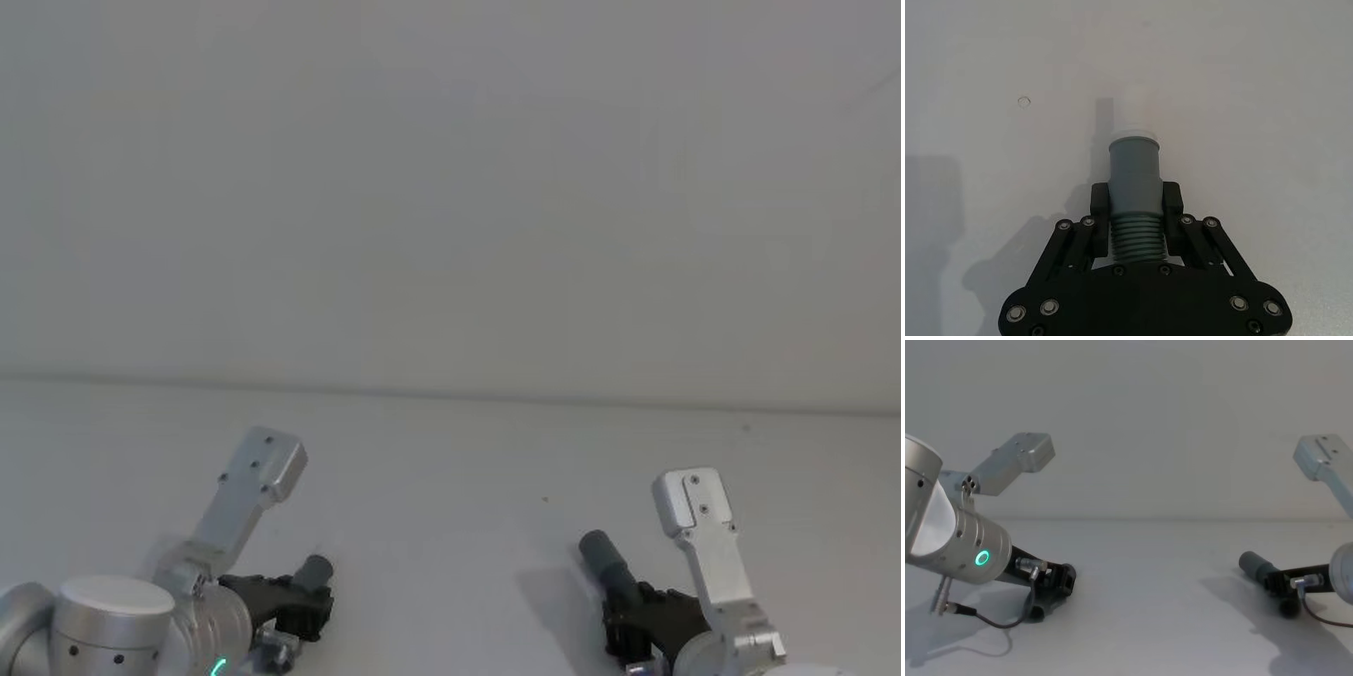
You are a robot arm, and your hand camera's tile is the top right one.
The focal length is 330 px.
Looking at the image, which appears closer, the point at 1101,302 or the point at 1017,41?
the point at 1101,302

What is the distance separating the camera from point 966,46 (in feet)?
0.672

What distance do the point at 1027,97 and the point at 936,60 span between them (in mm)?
68

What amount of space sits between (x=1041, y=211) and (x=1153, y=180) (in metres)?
0.063

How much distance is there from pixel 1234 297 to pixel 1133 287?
0.033m

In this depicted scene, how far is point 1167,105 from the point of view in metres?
0.191

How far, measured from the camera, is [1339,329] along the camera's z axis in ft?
0.533

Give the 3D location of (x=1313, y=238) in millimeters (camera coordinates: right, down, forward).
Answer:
(99, 37, 176)

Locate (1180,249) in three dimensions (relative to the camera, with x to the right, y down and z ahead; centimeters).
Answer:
(2.3, 3.7, 15.0)

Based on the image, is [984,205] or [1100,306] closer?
[1100,306]

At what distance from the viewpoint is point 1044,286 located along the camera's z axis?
0.112 metres

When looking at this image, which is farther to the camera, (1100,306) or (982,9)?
(982,9)

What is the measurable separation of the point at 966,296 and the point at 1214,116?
0.162m

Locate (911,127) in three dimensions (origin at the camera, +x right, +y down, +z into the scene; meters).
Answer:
(-0.126, -0.024, 0.185)

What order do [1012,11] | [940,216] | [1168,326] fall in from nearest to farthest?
[1168,326] < [940,216] < [1012,11]

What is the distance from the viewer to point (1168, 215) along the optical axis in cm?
15.3

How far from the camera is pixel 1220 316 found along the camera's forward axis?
10.1cm

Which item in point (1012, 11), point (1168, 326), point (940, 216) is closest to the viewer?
point (1168, 326)

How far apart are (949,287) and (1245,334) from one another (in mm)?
136

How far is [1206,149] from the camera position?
0.607ft

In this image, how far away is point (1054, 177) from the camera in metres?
0.181

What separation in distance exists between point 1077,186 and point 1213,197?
0.074 metres

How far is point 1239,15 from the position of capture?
0.712 feet
